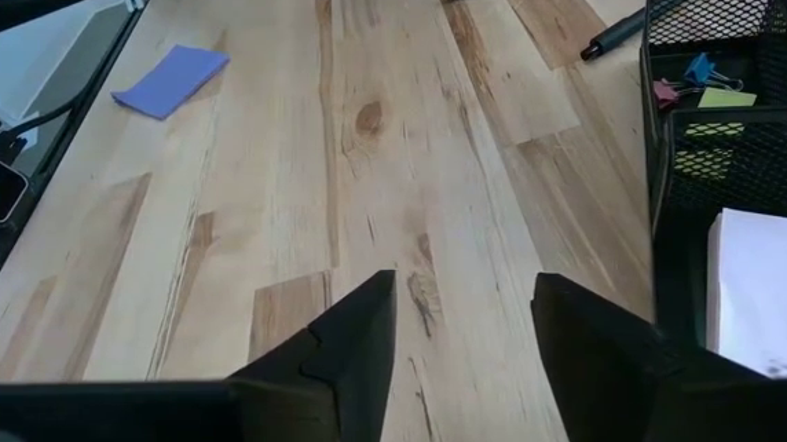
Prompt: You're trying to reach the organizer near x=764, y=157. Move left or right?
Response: right

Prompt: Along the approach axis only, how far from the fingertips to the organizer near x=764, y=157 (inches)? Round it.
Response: 2 in

